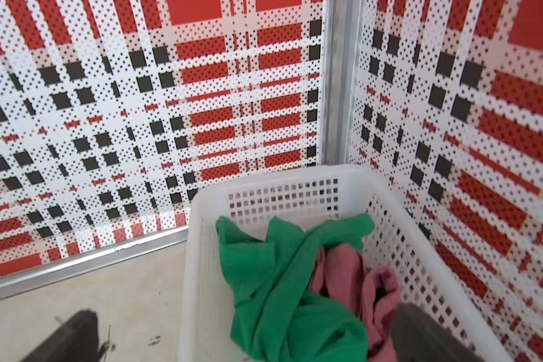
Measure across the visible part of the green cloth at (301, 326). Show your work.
True size ~ 13.9 cm
Edge pixels: (231, 328), (362, 325)
Size in the image = sqrt((362 - 231)**2 + (328 - 325)**2) = 131 px
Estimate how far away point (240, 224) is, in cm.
46.3
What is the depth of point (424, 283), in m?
0.315
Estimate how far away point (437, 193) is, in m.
0.364
